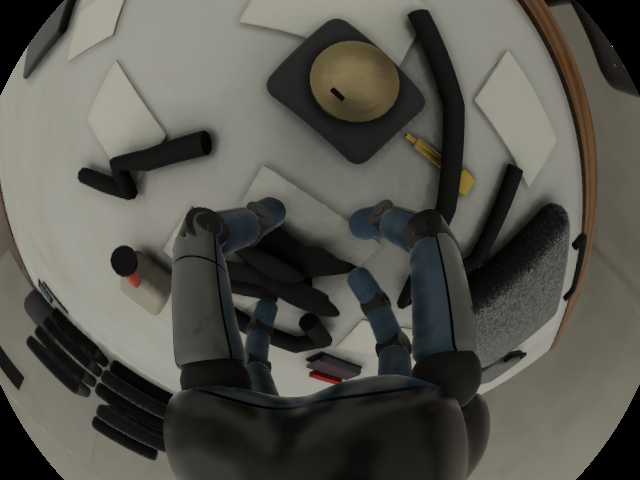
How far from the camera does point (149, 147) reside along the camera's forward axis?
120 millimetres

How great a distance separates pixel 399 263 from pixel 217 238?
0.521 feet

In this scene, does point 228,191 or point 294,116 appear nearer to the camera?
point 294,116

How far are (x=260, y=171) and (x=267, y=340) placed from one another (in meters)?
0.119

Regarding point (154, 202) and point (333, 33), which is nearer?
point (333, 33)

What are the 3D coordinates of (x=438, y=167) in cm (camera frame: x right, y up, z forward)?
(8.8, 5.4, 13.4)

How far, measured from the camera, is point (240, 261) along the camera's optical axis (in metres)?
0.179

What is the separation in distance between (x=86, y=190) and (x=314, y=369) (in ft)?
1.288

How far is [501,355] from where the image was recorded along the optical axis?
0.245 m

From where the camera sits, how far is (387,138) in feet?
0.314

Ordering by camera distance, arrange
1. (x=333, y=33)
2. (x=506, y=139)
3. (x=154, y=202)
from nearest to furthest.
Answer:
(x=333, y=33) → (x=506, y=139) → (x=154, y=202)

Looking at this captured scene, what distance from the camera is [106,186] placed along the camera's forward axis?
0.119 m

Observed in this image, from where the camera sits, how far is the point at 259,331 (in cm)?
13.9

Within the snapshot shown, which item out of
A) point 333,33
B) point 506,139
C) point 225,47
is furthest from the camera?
point 506,139

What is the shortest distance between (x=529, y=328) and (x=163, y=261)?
0.530 m

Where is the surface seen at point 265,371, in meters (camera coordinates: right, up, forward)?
(-0.032, -0.078, 0.106)

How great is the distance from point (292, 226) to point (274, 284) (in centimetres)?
4.7

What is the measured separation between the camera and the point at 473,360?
0.112 ft

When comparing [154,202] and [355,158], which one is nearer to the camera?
[355,158]

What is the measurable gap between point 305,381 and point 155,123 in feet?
1.435

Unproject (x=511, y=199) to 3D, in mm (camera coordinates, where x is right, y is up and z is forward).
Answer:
(159, 34, 123)

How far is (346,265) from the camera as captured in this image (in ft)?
0.510

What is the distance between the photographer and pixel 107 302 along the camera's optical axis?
10.03 inches
